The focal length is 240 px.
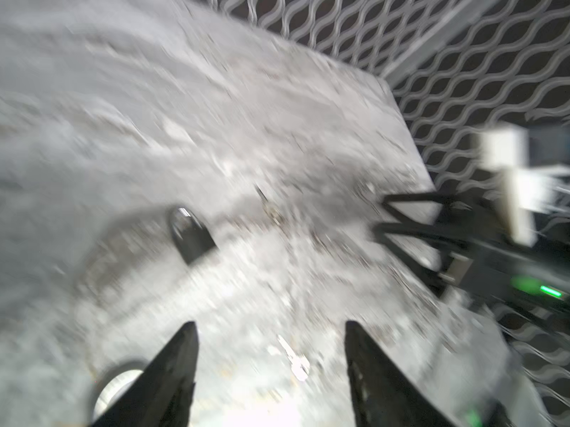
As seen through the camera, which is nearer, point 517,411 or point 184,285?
point 184,285

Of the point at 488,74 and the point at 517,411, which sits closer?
the point at 517,411

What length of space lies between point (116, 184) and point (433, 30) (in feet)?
2.674

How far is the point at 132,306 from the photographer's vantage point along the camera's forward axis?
0.194 meters

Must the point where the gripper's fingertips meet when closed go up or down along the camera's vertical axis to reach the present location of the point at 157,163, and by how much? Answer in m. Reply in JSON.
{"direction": "up", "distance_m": 0.094}

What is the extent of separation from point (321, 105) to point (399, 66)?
42.9 cm

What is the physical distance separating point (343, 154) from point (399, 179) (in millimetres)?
182

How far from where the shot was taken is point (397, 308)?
1.304ft

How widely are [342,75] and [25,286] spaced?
61.9cm

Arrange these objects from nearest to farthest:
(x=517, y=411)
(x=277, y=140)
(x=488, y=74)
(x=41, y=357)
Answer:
(x=41, y=357) < (x=277, y=140) < (x=517, y=411) < (x=488, y=74)

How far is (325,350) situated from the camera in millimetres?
293

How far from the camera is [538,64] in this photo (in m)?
0.522

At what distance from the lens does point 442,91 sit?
2.178 ft

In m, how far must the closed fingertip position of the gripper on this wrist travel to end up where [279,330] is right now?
0.184

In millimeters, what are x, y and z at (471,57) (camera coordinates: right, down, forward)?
(469, -369, 607)

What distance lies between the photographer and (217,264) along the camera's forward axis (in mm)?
247

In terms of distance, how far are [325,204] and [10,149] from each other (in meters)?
0.345

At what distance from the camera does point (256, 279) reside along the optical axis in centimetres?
26.8

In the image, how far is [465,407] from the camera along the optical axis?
1.366ft

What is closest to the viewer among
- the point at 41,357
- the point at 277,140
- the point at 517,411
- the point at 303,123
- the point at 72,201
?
the point at 41,357

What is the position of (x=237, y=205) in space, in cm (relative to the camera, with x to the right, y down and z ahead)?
(-5.8, -1.0, 28.2)

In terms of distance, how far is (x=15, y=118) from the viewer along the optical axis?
182 mm

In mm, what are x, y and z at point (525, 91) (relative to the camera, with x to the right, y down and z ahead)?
(530, -252, 541)

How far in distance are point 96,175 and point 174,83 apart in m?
0.145

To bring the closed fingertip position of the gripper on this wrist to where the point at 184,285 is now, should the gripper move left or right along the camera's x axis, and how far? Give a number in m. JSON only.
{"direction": "left", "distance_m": 0.089}

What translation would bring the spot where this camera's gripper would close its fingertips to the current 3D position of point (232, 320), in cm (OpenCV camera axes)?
(-4.7, 5.3, 14.3)

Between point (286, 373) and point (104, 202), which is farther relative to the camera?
point (286, 373)
